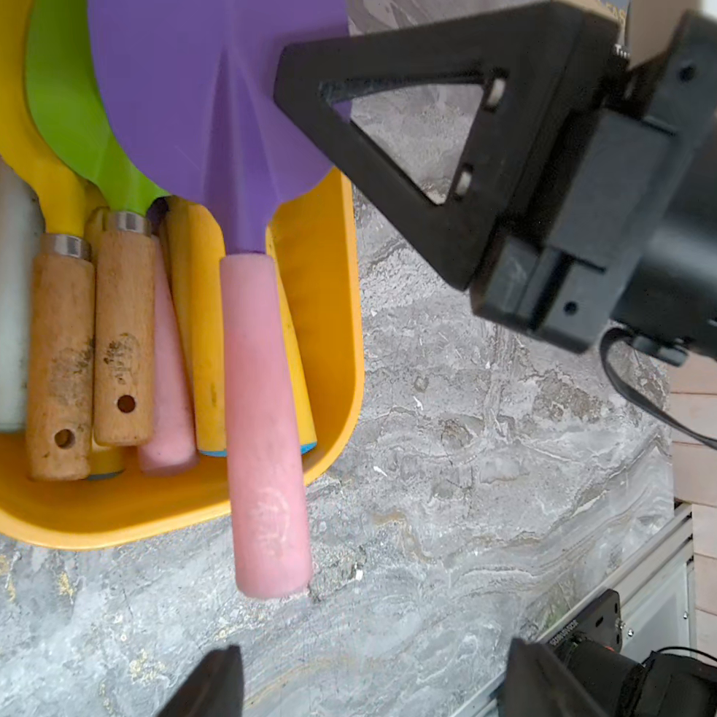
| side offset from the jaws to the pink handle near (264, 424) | Left by 3 cm |
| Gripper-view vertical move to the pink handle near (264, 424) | Up |
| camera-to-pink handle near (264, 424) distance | 15 cm |
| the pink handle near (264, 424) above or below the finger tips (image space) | Above |
